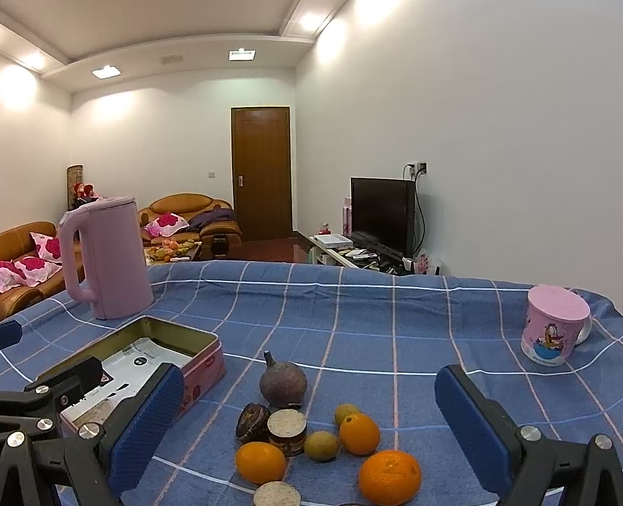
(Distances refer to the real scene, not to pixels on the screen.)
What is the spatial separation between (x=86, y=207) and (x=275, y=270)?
0.36 meters

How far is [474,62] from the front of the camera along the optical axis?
3.631 ft

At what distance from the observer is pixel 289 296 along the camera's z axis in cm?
49.7

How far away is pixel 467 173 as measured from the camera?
4.367 feet

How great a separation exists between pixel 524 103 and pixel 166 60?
13.619 ft

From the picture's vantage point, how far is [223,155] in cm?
415.0

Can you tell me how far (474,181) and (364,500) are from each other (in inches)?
57.00

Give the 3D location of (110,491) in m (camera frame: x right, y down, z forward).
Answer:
(-0.043, 0.049, 0.038)

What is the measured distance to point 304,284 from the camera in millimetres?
506

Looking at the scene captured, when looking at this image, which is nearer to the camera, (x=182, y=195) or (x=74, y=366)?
(x=74, y=366)

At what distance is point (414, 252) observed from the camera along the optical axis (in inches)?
70.23

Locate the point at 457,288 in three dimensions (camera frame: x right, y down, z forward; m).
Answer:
(0.236, 0.054, 0.449)

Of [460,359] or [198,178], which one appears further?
[198,178]

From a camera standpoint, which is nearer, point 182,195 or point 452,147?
point 452,147

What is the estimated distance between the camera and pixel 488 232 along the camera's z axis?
1.24 metres

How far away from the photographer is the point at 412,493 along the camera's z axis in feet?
0.51

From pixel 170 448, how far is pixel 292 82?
490.5cm

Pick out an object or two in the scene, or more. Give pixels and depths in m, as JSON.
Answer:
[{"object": "stem", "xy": [269, 358], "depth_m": 0.287}, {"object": "pink cartoon mug", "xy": [553, 331], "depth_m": 0.291}, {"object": "table", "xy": [404, 314], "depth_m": 0.444}, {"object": "tall pink kettle", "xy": [107, 259], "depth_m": 0.452}, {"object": "largest orange", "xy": [389, 477], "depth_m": 0.162}]
